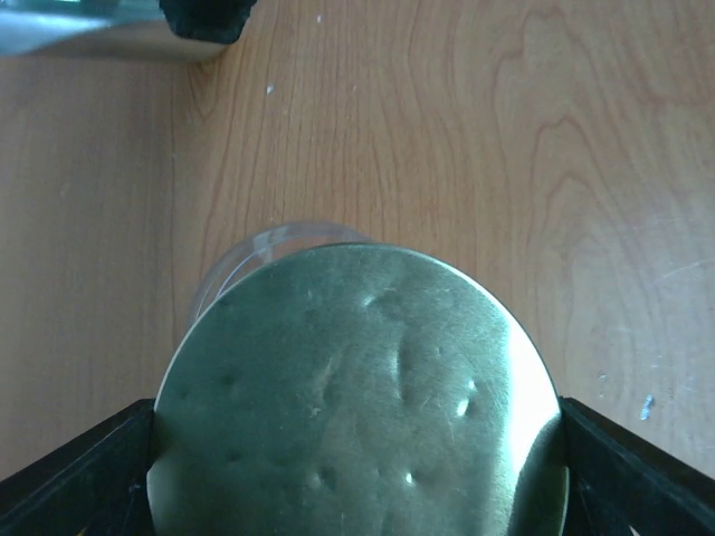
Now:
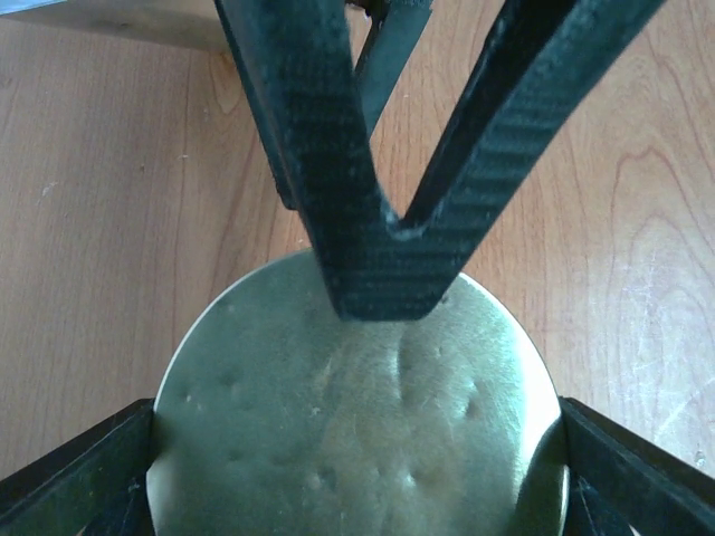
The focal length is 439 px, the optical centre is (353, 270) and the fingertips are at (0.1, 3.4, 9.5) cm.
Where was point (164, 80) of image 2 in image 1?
[152, 92]
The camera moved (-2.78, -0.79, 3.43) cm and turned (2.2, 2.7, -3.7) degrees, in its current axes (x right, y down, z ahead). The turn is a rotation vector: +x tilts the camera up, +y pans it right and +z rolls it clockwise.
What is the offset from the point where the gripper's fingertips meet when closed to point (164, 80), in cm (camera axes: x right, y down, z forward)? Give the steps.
In image 1: (152, 92)
Lens distortion: small
Corrected for the turn = (152, 92) rotated by (-2.2, -2.7, 3.7) degrees = (141, 94)
Shift in x = 141 − 164 = -23 px
Pixels from centre = 141 − 353 = -212 px
Depth = (focal length × move right − pixels from centre × move ahead) / shift = (439 × (-2.78) − (-212) × 3.43) / (-23) = (-1220.42 − (-727.16)) / (-23) = -493.26 / (-23) = 21.4 cm
Right of the camera ≈ -9.3 cm
Down from the camera ≈ -9.4 cm
From the fingertips = (right, down, depth) − fingertips = (-9.3, -9.4, 21.4) − (0.1, 3.4, 9.5) = (-9.4, -12.8, 11.9) cm
Between the fingers? no
